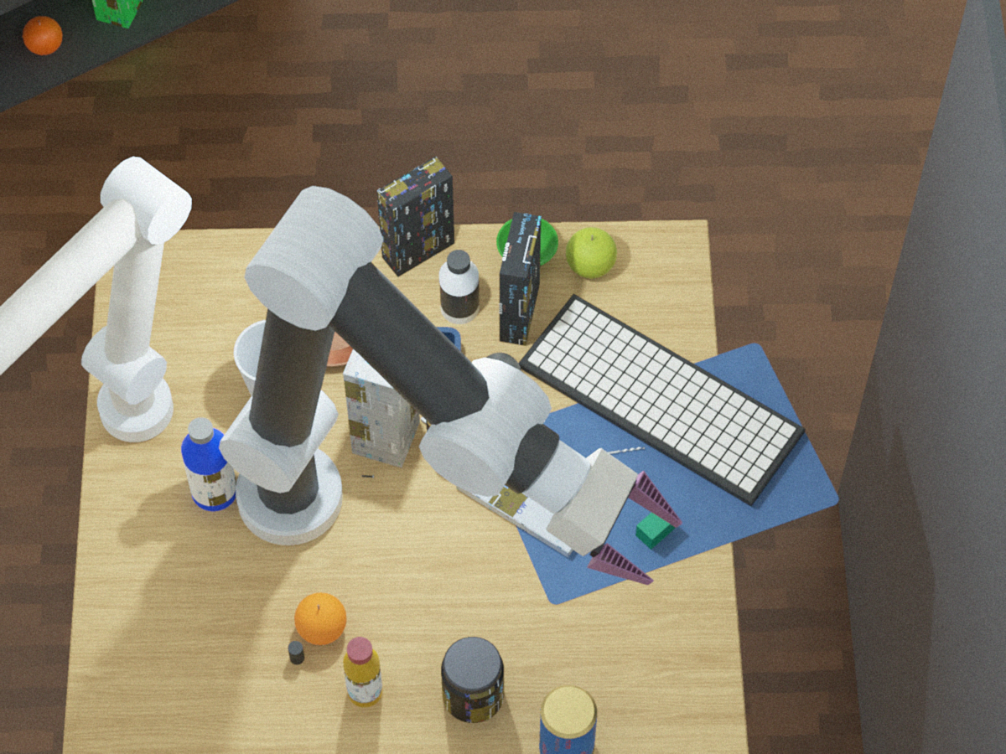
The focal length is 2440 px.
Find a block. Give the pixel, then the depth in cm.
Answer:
[653, 530], 303.4 cm

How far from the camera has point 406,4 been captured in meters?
4.553

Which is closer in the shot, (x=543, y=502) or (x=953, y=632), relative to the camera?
(x=543, y=502)

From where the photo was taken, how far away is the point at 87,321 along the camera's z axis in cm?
421.2

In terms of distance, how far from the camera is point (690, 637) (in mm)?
2995

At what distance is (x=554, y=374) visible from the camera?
3.159 metres

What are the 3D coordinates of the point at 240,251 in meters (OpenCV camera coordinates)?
(-0.353, -0.168, 3.273)

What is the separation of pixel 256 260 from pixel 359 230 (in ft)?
0.359

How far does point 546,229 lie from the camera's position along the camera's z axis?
3271mm

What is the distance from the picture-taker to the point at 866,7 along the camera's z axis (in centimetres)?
455.0

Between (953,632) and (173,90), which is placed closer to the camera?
(953,632)

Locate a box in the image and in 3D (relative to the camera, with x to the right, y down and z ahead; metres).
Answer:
[519,278], at (0.021, -0.124, 3.057)

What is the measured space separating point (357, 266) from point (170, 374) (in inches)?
29.33

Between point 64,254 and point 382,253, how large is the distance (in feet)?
1.894

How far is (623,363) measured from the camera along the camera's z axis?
124.68 inches

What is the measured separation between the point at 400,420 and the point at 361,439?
8.6cm

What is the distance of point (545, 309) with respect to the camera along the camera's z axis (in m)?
3.228

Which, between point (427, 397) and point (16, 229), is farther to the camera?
point (16, 229)

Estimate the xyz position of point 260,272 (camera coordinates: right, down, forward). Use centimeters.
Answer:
(-24.7, -10.6, 247.7)
